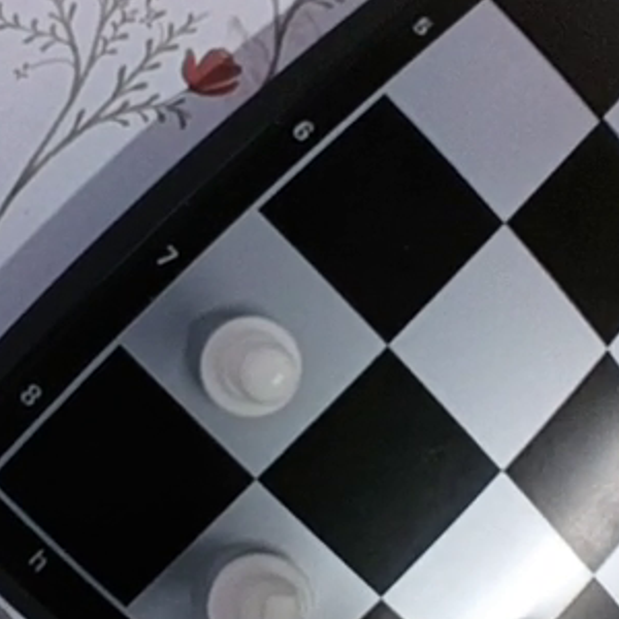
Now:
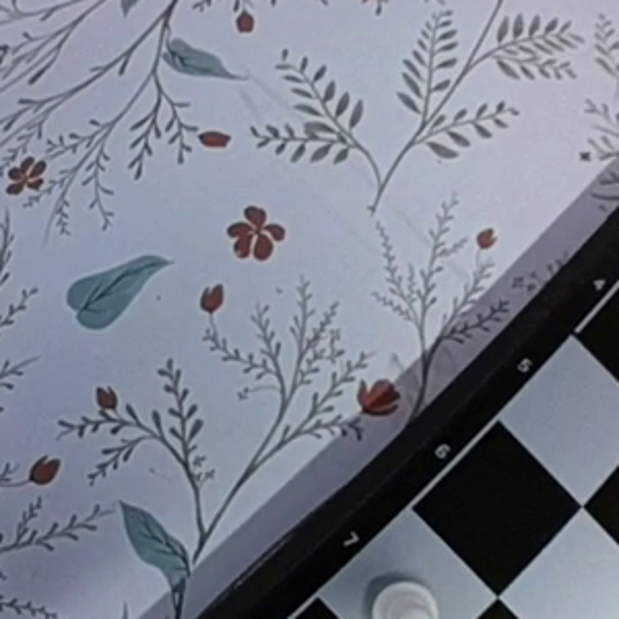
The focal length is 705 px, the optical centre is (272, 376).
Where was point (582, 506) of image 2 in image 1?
[505, 223]
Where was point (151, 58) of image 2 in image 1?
out of view
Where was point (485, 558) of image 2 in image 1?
[369, 286]
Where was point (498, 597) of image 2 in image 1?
[388, 345]
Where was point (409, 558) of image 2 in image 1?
[255, 283]
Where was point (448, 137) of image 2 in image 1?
out of view
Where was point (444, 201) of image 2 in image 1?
out of view
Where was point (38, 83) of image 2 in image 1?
out of view
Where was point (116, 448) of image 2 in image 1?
out of view
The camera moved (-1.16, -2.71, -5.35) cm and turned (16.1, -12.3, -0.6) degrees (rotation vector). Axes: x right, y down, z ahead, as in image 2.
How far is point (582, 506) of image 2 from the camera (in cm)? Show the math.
Match in image 1: (505, 223)
Lens distortion: too large to triangulate
Depth ≈ 16.4 cm
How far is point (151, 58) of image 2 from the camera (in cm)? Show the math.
Match in image 1: out of view, so can't triangulate
Depth ≈ 22.4 cm
